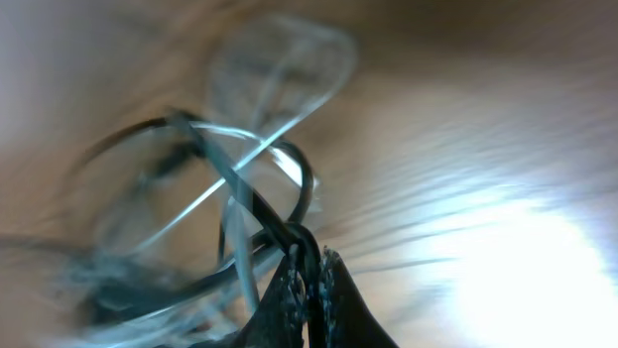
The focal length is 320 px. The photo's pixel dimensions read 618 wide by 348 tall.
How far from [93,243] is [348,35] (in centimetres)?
33.2

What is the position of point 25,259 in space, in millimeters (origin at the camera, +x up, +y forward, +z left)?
(-115, 425, 382)

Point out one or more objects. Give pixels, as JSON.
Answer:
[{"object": "black cable", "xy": [307, 187]}]

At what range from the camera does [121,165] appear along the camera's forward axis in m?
0.270

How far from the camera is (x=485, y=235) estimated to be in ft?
0.522

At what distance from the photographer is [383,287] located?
19.4 cm

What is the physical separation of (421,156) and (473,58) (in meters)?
0.049

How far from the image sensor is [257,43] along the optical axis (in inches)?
7.11

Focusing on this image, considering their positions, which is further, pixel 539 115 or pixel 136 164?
pixel 136 164

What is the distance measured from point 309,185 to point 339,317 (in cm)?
13.5

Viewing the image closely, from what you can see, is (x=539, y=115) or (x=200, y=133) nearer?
(x=539, y=115)

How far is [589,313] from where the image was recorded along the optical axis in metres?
0.150

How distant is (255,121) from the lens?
198 mm

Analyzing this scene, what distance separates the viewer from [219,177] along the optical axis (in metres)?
0.224

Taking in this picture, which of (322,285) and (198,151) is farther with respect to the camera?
(198,151)

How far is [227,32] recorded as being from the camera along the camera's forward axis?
18.7cm

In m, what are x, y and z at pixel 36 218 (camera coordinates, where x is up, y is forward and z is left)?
(-0.053, 0.374, 0.324)

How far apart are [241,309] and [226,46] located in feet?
0.641
